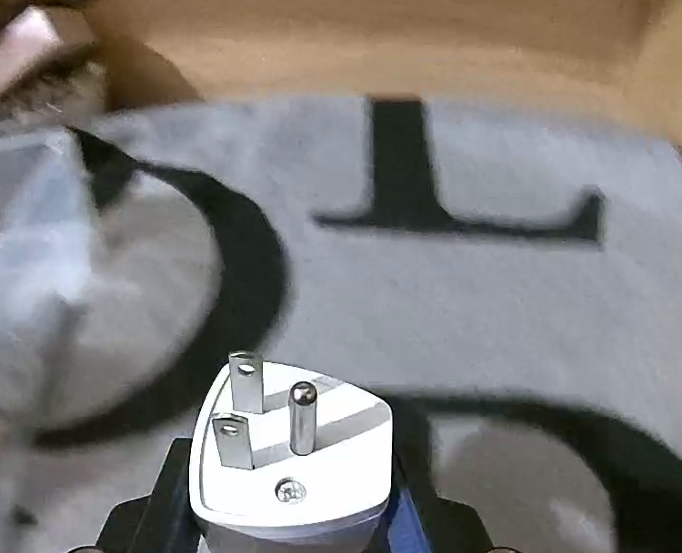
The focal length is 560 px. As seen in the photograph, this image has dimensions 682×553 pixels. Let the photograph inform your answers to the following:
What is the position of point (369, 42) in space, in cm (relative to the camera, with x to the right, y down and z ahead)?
(2.5, -18.1, 40.7)

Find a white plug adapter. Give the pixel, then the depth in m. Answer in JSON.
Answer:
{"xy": [295, 464], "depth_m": 0.101}

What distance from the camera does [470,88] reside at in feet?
1.40

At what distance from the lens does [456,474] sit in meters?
0.20

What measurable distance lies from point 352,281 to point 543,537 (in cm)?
14.9

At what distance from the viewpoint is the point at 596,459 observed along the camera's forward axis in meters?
0.20

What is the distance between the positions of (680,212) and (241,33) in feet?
1.10

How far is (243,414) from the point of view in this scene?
10.7 centimetres

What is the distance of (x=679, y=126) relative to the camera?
33.1 cm

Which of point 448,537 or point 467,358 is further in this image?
point 467,358

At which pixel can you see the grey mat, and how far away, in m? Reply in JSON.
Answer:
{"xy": [487, 300], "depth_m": 0.265}

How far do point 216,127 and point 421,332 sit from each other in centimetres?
21.7

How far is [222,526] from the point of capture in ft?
0.30

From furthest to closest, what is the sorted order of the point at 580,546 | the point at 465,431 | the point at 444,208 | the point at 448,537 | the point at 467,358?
the point at 444,208
the point at 467,358
the point at 465,431
the point at 580,546
the point at 448,537

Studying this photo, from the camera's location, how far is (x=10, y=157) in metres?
0.24

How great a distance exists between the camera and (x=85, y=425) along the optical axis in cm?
21.2

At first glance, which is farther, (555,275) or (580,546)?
(555,275)

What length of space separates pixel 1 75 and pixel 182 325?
0.26 metres

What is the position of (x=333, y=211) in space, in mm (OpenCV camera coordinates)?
(-4, -37, 314)
